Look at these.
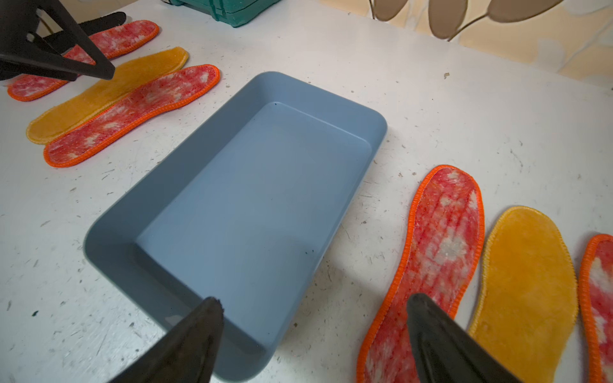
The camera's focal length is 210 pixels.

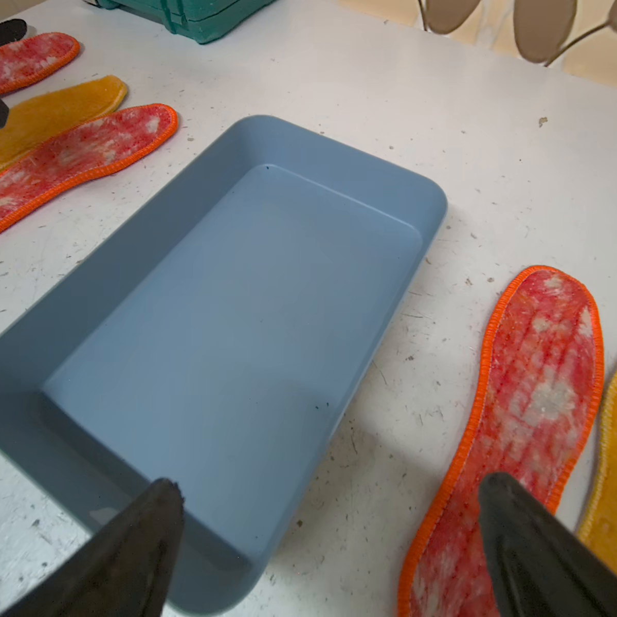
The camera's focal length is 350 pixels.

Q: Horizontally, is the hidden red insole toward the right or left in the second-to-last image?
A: right
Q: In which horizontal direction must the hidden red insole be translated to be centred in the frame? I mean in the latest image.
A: left
